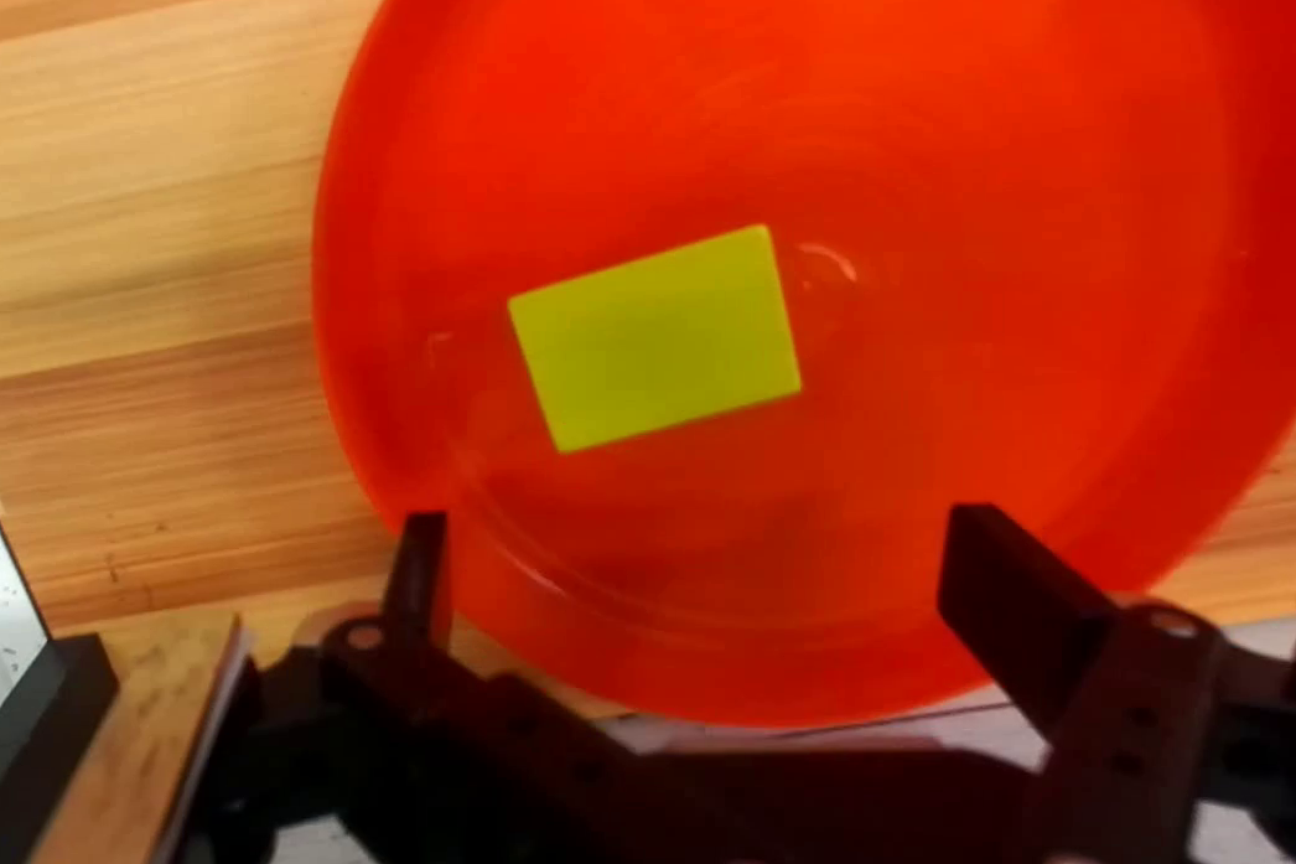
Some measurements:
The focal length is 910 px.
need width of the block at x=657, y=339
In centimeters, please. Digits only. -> 2.8
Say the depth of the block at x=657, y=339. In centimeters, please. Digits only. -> 14.6
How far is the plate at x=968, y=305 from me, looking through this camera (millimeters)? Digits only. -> 183
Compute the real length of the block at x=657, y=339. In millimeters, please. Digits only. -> 42
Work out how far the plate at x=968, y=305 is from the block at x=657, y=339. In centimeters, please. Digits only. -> 7.8
